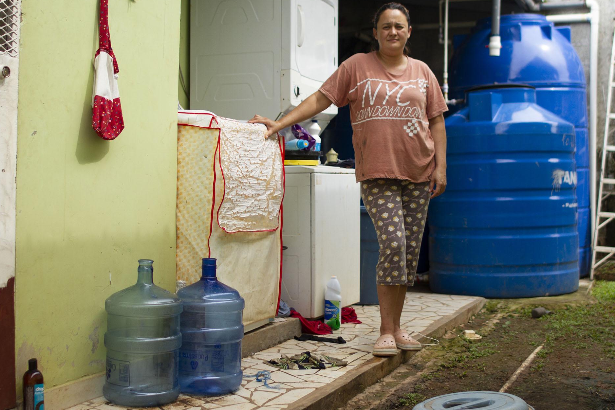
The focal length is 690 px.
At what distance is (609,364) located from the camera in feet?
12.8

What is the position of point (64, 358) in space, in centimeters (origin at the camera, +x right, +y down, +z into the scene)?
(-98, 62, 283)

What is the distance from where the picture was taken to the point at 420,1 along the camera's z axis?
345 inches

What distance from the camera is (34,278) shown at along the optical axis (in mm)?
2670

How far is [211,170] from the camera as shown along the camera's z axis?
3.41m

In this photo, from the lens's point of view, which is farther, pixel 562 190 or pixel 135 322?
pixel 562 190

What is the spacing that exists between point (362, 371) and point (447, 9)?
4.60 meters

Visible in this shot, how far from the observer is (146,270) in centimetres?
299

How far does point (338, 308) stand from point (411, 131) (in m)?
1.34

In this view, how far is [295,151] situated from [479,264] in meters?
2.34

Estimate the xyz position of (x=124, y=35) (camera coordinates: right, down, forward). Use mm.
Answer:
(-808, -747, 3067)

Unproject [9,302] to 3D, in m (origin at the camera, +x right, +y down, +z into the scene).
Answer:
(-1.08, 0.35, 2.56)

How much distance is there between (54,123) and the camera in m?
2.73

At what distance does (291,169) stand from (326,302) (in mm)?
887

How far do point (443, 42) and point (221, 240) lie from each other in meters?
5.37

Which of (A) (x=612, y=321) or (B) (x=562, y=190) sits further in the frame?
(B) (x=562, y=190)

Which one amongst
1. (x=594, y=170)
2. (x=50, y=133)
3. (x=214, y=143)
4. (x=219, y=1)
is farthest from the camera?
(x=594, y=170)

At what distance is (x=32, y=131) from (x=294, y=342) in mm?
2065

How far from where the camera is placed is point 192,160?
3431mm

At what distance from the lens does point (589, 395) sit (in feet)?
10.9

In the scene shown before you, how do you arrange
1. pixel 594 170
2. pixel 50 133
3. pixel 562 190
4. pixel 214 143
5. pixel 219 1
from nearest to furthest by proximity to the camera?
pixel 50 133 → pixel 214 143 → pixel 219 1 → pixel 562 190 → pixel 594 170

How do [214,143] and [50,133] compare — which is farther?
[214,143]

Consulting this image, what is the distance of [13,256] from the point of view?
2.57 metres
